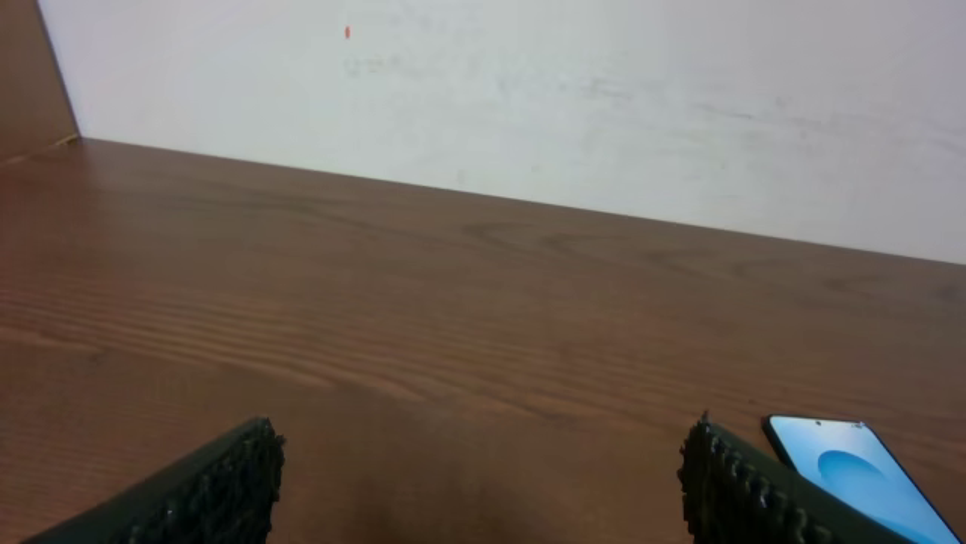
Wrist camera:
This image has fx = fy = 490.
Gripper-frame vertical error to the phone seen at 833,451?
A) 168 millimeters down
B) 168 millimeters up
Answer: A) 168 millimeters down
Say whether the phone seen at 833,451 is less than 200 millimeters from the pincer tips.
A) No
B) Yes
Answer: A) No
